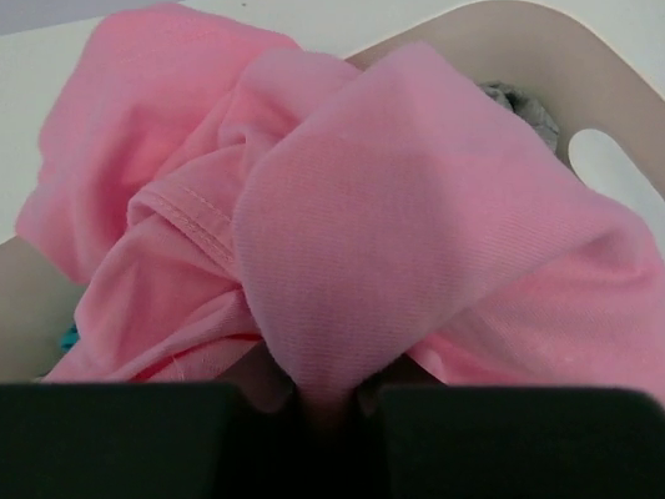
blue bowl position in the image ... Blue bowl not found
